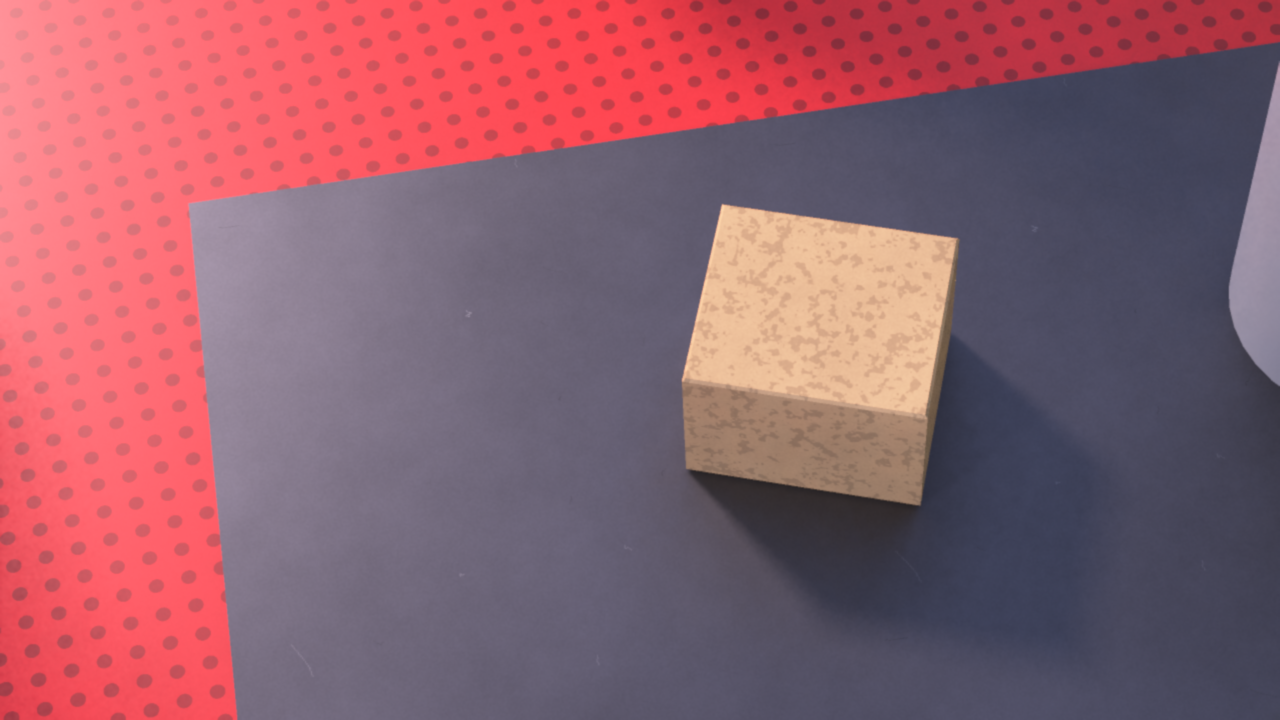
If I'm looking through this camera, how far away is the box @ <819, 354>?

827 mm

How far does the surface at <1153, 50> lie from the point of view of this shot?

940 mm

If you measured straight from the surface at <949, 628> to the box @ <819, 354> with a ruler, what would you get?

83 mm

